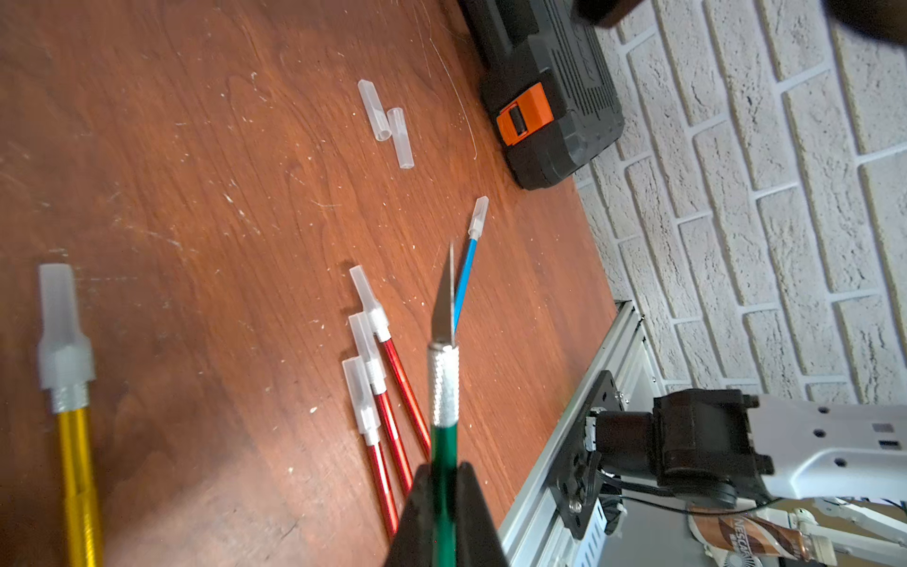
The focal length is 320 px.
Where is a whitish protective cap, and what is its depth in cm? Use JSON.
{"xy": [354, 369], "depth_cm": 18.6}
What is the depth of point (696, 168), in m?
0.48
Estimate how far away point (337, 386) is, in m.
0.18
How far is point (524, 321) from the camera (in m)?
0.33
